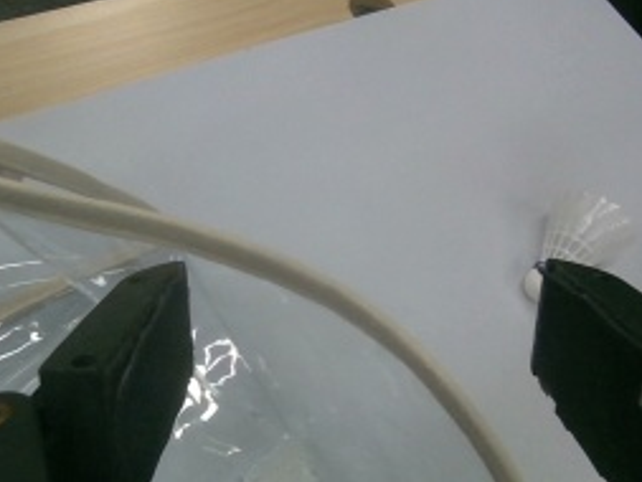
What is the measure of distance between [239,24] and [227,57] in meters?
0.066

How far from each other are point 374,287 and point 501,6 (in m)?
0.339

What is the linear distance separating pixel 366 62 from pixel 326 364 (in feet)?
0.848

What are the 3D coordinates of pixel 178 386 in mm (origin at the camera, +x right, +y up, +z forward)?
(-23, -24, 89)

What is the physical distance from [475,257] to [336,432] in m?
0.167

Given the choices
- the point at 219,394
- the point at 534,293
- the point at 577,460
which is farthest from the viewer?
the point at 534,293

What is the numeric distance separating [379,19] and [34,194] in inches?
16.15

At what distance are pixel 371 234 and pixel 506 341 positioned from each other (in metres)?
0.119

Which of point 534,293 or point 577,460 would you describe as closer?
point 577,460

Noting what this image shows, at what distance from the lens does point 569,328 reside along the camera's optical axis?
0.090 m

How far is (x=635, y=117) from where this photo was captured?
1.710 ft

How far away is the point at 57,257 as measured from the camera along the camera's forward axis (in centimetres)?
32.7

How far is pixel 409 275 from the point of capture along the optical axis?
0.385 metres

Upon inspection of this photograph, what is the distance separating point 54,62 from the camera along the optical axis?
1.345ft

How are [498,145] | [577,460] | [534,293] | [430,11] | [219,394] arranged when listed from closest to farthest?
1. [219,394]
2. [577,460]
3. [534,293]
4. [498,145]
5. [430,11]

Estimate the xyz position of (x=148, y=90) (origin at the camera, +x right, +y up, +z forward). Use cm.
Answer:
(-12.3, 10.8, 39.5)

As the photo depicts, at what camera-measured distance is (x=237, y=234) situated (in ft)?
1.198

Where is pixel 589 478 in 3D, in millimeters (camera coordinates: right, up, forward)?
(174, -154, 352)

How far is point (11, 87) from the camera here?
390 millimetres

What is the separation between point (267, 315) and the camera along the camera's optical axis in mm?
346

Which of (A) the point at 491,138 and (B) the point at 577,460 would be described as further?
(A) the point at 491,138

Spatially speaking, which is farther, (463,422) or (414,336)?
(414,336)

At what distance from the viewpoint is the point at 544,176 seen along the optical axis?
18.10 inches
